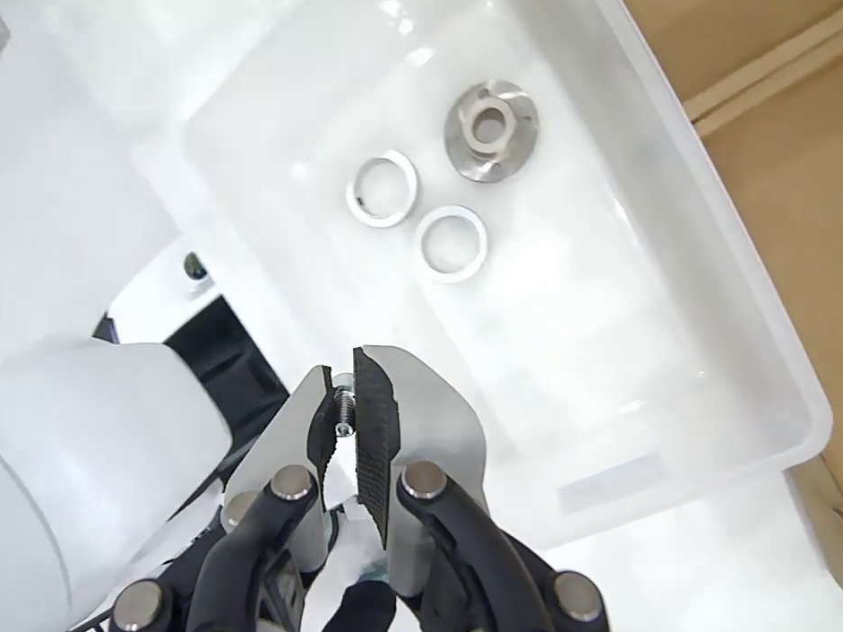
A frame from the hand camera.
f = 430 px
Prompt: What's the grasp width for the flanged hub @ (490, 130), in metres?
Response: About 0.056 metres across.

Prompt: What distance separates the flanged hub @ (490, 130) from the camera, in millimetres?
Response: The camera is 248 millimetres from the flanged hub @ (490, 130).

